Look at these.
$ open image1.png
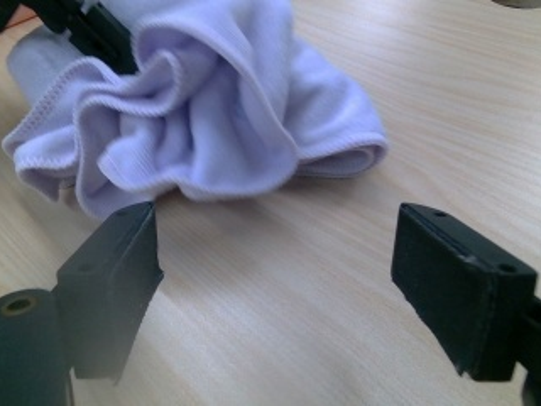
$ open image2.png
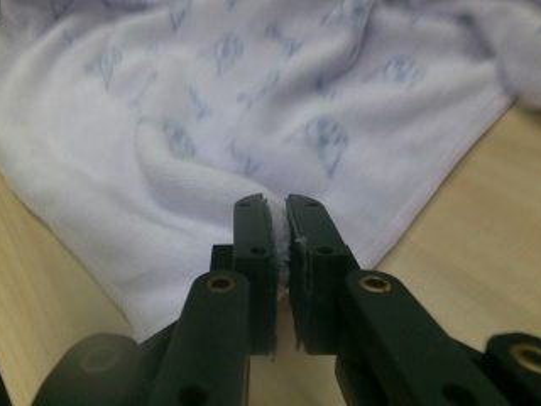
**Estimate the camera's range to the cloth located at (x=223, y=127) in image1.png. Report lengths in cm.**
roughly 16.3 centimetres

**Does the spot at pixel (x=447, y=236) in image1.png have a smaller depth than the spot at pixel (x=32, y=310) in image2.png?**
yes

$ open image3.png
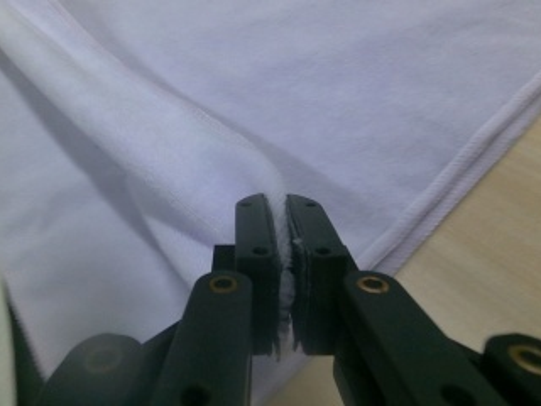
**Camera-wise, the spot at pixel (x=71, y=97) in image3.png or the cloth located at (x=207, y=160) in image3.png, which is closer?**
the cloth located at (x=207, y=160) in image3.png

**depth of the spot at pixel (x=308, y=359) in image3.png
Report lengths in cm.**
roughly 14.2 centimetres

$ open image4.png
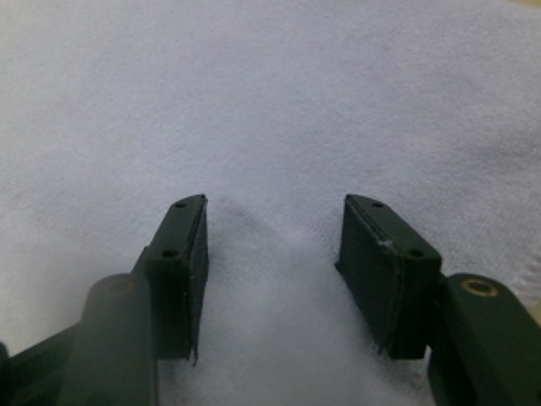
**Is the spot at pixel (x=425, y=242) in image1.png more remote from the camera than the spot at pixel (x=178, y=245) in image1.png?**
no

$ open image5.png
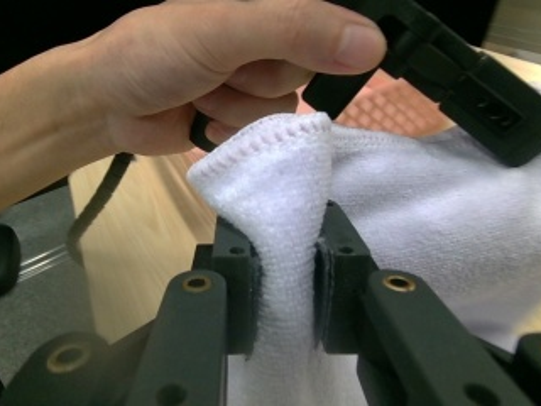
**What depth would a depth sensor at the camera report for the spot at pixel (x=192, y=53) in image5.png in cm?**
roughly 13.1 centimetres

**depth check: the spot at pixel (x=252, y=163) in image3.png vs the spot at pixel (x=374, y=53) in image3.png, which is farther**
the spot at pixel (x=374, y=53) in image3.png

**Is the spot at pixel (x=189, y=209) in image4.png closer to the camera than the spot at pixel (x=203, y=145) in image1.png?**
yes

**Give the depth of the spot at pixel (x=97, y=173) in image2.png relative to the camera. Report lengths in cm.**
roughly 17.4 centimetres

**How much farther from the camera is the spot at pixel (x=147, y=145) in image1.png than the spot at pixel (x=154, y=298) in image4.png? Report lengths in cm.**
8.9 centimetres

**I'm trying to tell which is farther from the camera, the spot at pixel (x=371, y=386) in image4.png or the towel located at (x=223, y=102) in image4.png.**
the towel located at (x=223, y=102) in image4.png

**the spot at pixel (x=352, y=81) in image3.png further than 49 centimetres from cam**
no

